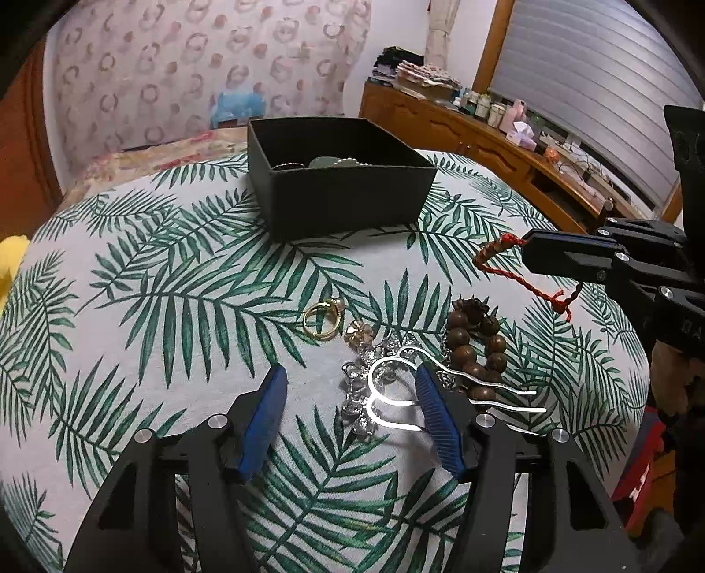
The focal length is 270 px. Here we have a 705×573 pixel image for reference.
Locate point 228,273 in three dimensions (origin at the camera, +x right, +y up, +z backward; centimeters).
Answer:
(-7.9, 1.7, -16.0)

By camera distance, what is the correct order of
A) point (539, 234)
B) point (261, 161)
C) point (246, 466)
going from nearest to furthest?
point (246, 466)
point (539, 234)
point (261, 161)

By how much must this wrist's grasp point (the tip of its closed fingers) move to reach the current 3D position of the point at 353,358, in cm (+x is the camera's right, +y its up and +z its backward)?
(0.1, 0.4, -1.1)

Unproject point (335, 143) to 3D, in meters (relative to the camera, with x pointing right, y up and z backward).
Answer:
(-0.018, 0.165, -0.253)

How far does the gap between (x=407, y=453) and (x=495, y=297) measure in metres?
0.139

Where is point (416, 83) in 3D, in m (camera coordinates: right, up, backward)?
(0.410, 1.376, -1.279)

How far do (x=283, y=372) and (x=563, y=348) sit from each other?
0.217 metres

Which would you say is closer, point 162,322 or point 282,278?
point 162,322

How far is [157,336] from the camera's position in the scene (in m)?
0.123

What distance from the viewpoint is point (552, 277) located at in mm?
232

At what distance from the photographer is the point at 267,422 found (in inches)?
3.50

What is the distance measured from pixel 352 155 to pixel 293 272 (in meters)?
0.178

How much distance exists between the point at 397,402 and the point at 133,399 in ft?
0.456

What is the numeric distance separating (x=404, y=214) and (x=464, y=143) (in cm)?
135.7

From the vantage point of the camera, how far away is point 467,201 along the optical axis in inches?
11.34

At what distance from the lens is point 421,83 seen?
1.236m

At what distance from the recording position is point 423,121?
53.89 inches

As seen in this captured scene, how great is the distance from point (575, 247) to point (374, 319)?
0.117 meters

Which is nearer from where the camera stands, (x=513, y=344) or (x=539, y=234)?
(x=539, y=234)

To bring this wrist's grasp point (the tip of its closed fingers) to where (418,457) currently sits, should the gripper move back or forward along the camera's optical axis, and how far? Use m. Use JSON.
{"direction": "back", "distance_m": 0.018}

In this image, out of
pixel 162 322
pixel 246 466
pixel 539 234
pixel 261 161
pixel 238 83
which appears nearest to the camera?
pixel 246 466

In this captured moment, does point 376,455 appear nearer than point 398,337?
Yes

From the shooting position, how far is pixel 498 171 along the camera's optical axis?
3.533 ft

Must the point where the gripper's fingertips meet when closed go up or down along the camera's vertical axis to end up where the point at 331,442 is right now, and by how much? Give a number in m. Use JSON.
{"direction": "down", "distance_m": 0.030}

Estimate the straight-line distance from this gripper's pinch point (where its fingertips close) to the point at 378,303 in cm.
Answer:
5.2

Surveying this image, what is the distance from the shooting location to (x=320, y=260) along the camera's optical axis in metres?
0.181

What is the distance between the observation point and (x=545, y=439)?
6.2 cm
